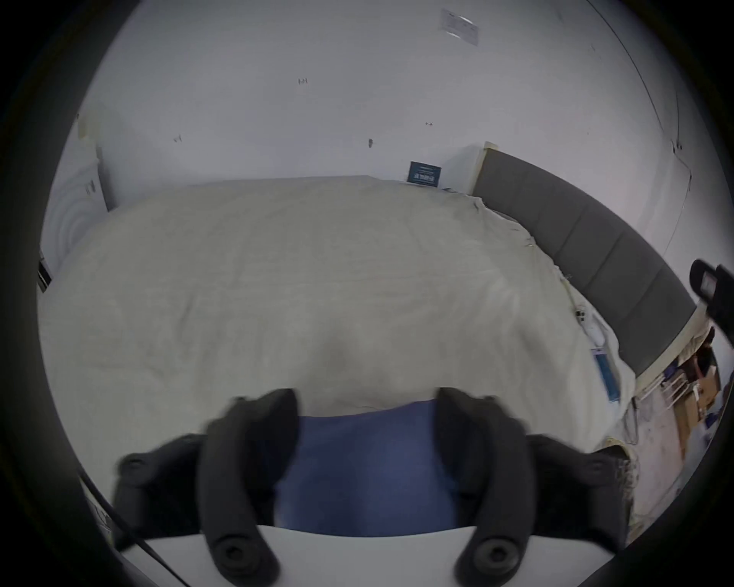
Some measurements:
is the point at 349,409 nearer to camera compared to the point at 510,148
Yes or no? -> Yes
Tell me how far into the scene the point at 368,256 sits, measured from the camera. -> 449 mm
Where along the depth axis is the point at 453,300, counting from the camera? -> 395 mm
